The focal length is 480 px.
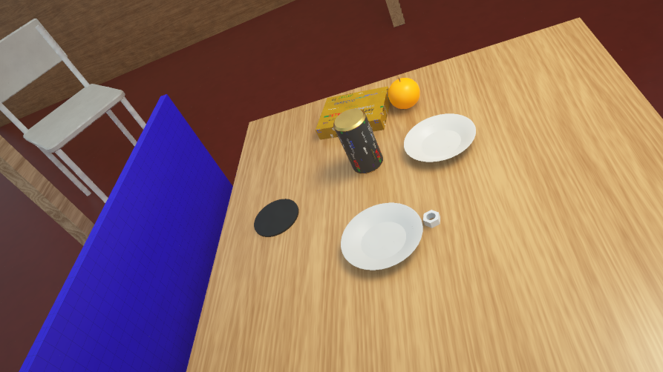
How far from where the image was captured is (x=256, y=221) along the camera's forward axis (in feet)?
3.278

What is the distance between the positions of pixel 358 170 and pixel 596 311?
1.628 ft

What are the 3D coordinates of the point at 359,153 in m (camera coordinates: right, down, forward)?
(0.055, -0.063, 0.942)

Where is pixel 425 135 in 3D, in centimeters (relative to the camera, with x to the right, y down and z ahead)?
(19.1, -10.4, 99.0)

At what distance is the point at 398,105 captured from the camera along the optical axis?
1.064 m

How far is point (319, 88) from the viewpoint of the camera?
259.3 centimetres

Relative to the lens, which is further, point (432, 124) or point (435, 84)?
point (435, 84)

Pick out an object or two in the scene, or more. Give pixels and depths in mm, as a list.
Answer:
- plate (439, 137): 972 mm
- nut (433, 221): 813 mm
- box (361, 100): 1123 mm

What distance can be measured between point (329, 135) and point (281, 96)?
1646mm

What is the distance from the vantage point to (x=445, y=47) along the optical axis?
2.421 metres

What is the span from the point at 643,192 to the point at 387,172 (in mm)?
430

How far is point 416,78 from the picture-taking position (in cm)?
115.9

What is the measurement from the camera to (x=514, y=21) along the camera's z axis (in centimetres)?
235.5

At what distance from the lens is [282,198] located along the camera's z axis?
101.9 cm

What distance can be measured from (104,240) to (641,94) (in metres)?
1.023

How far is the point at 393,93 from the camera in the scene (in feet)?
3.463

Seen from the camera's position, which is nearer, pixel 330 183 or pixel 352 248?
pixel 352 248

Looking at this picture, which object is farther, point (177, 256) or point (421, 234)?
point (177, 256)
